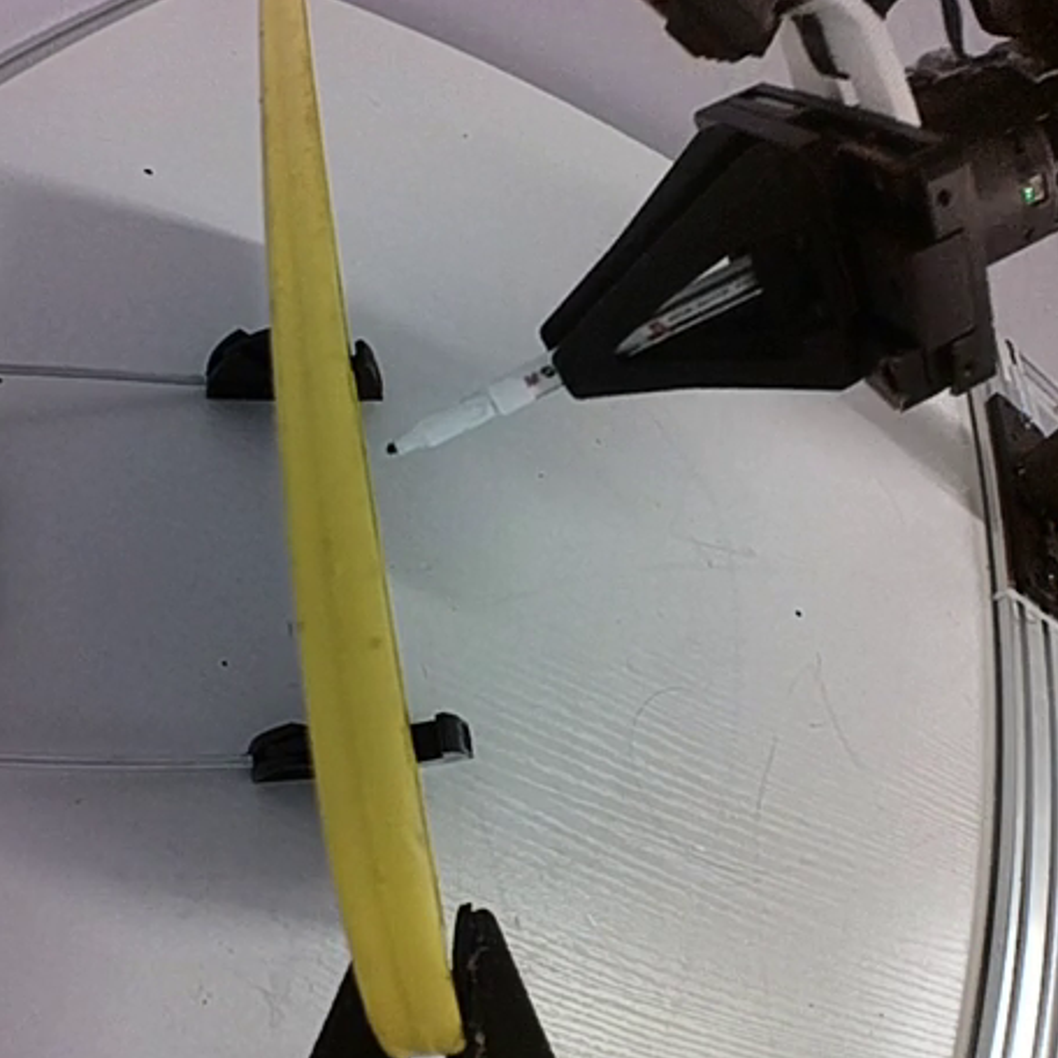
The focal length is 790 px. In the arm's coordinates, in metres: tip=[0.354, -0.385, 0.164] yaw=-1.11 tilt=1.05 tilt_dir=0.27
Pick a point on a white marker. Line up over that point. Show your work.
White marker: pixel (534, 381)
Spot straight below the gripper: (286, 963)
Offset right in the picture ~ 0.035 m
Offset up in the picture ~ 0.136 m
Picture right, in the arm's axes = (cos(yaw), sin(yaw)) = (cos(-1.11), sin(-1.11)) = (0.445, -0.896)
Picture up, in the arm's axes = (-sin(yaw), cos(yaw)) = (0.896, 0.445)
Move = offset right * picture right + offset up * picture up = 0.035 * (0.445, -0.896) + 0.136 * (0.896, 0.445) = (0.137, 0.029) m
New position = tip + move = (0.354, -0.385) + (0.137, 0.029) = (0.491, -0.356) m
Distance to move = sqrt(0.137**2 + 0.029**2) = 0.140 m
Lined up already (within 0.02 m)? 0.140 >= 0.02, so no
